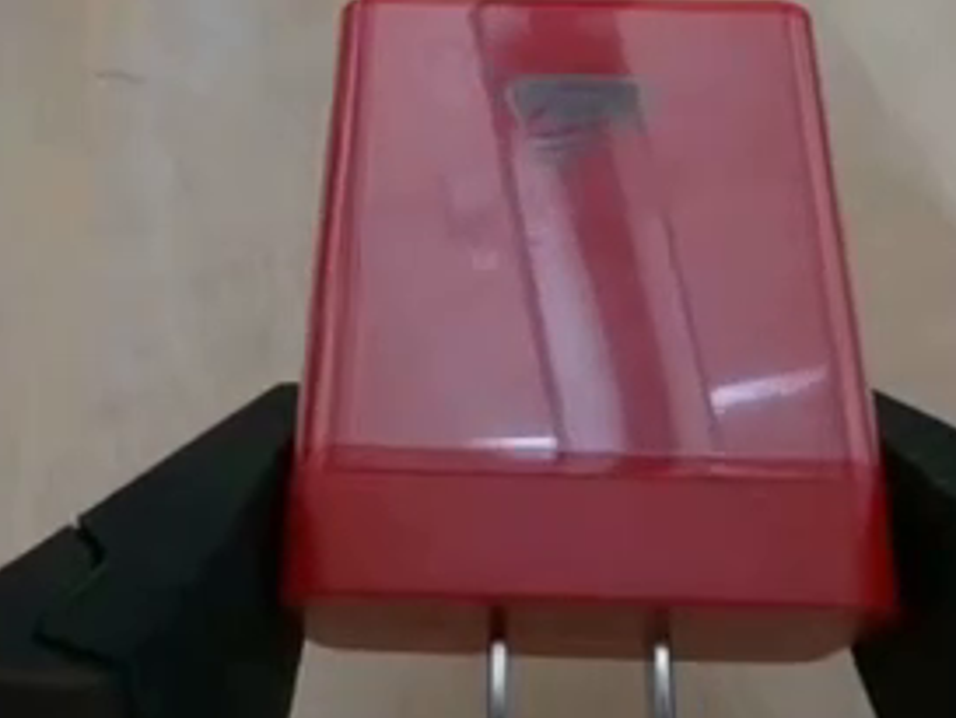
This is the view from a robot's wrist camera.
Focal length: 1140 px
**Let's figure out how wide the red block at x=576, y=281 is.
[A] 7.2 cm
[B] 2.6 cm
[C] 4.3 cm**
[C] 4.3 cm

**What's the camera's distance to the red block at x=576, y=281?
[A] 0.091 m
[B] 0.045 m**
[A] 0.091 m

